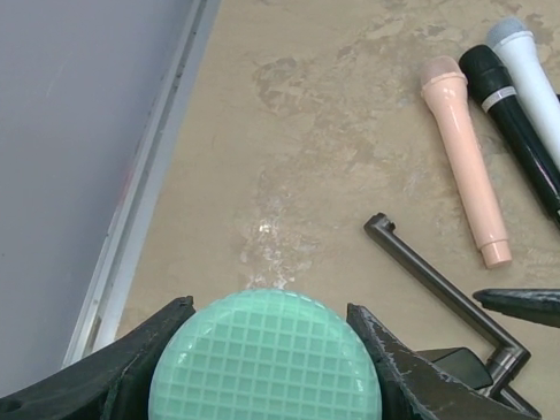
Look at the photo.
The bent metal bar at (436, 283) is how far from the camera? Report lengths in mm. Somewhere near 461 mm.
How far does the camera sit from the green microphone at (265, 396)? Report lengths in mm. I'd estimate 88 mm.
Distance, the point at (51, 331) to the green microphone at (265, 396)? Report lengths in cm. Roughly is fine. ~48 cm
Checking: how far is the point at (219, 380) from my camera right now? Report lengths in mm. 89 mm or so.
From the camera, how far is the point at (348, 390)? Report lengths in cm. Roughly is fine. Around 9 cm.
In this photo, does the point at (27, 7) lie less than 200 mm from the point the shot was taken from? No.
